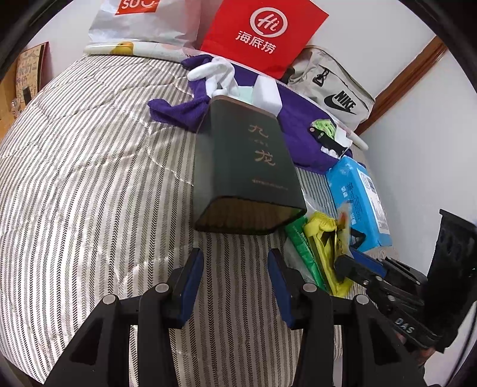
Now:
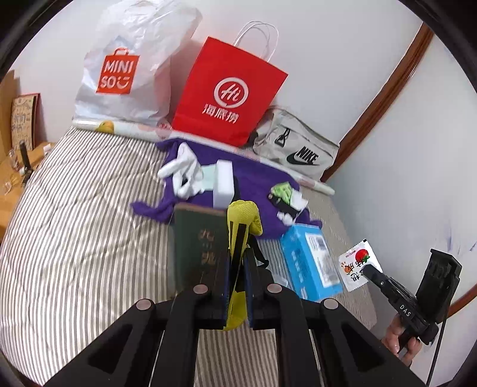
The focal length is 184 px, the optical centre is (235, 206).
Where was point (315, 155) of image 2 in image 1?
[353, 103]
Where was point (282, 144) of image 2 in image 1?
[320, 84]
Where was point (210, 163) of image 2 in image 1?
[246, 84]
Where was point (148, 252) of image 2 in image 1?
[165, 162]
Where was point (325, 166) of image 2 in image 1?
[360, 118]
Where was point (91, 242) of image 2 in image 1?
[87, 151]
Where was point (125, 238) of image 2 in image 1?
[134, 145]
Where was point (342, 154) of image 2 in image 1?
[376, 111]
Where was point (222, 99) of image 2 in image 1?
[259, 27]
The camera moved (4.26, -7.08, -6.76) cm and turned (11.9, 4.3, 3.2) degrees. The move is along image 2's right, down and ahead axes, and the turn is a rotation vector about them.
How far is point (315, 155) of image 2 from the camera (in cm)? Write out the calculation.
In image 1: (353, 103)
Lens distortion: too large to triangulate
Estimated depth ≈ 56.6 cm
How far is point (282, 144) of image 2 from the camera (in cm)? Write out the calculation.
In image 1: (320, 84)
Lens distortion: too large to triangulate
Estimated depth ≈ 52.1 cm
